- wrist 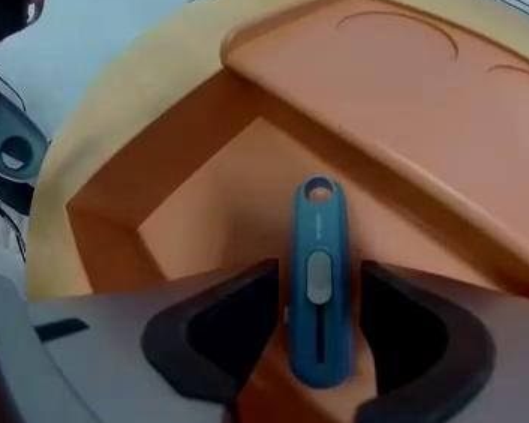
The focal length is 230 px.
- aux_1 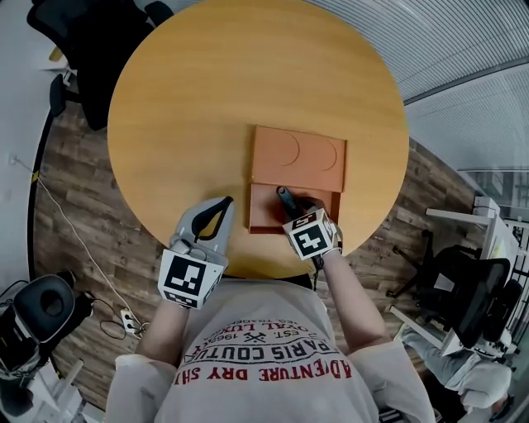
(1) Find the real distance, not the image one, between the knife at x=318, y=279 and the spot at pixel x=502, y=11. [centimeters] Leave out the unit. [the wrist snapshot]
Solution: 69.5
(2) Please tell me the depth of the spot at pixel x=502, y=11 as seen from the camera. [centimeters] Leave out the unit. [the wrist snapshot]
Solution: 19.4
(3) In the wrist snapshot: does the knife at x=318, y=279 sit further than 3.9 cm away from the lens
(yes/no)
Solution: yes
